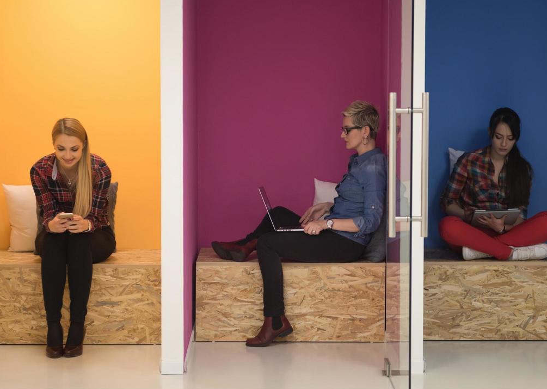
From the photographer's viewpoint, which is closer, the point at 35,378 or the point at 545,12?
the point at 35,378

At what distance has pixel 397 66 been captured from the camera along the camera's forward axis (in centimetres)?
357

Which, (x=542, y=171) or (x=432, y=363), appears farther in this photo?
(x=542, y=171)

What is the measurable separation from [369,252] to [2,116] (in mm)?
2259

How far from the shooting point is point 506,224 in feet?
15.0

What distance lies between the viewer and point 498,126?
4.61m

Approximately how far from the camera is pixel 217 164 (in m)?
4.96

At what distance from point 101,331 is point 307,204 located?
4.88 ft

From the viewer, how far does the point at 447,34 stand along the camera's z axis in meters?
4.87

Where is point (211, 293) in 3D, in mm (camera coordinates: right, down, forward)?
(-330, 532, 4374)

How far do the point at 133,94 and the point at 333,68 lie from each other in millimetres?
1216

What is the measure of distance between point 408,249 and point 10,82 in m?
2.70

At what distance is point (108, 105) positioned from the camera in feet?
15.7

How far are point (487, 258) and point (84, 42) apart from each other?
8.58ft

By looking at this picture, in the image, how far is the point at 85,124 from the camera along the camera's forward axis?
4784 millimetres

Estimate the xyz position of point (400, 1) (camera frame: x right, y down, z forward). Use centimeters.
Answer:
(55, -83, 344)

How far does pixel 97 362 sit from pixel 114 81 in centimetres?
166

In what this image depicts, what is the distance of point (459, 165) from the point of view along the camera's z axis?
4.72 m

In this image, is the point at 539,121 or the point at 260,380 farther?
the point at 539,121

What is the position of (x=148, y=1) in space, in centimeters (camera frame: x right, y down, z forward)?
(-73, -113, 472)

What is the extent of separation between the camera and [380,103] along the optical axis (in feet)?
15.8
